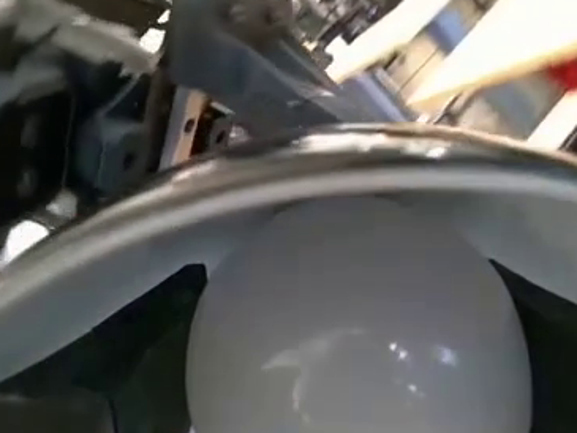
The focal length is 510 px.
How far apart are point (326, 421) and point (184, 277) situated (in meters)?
0.04

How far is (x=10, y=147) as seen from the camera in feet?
0.42

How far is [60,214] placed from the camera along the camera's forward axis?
149 millimetres

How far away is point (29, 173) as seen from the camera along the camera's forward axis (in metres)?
0.14

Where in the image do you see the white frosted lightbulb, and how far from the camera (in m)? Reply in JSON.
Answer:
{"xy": [356, 338], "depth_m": 0.077}

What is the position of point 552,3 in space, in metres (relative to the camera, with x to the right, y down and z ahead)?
(0.521, -0.419, 0.983)

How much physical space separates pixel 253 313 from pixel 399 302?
0.02m

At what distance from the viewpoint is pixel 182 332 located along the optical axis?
0.08m

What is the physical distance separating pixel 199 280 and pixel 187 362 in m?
0.02

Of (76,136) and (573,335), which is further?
(76,136)

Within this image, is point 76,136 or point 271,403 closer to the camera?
point 271,403

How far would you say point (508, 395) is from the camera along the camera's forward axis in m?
0.08

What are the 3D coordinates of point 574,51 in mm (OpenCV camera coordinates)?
(421, -243, 735)

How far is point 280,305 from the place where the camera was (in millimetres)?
80

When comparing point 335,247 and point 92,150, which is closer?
point 335,247

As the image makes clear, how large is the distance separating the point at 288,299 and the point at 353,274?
0.01m

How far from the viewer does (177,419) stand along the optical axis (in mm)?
84

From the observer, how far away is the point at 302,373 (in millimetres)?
77
